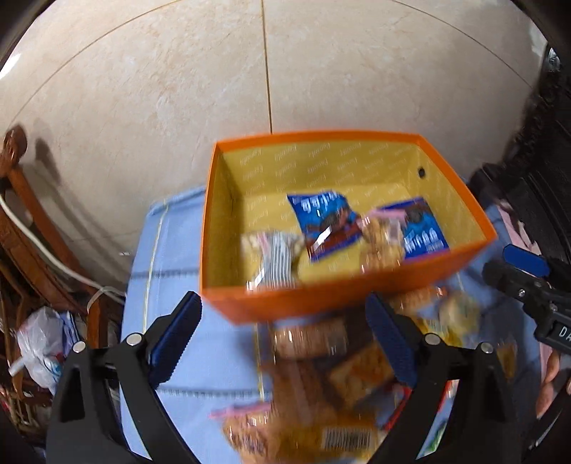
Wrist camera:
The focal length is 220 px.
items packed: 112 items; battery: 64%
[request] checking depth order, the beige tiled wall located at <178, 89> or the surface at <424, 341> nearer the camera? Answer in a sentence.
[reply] It looks like the surface at <424, 341> is nearer.
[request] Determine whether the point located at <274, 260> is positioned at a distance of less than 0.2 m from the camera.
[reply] No.
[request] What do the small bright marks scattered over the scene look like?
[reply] Dots
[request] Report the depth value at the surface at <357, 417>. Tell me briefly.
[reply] 0.158 m.
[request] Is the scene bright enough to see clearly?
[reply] Yes, it's well lit.
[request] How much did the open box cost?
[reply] Can't tell from the photo.
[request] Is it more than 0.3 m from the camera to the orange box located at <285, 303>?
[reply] No.
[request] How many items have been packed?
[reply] 112 items
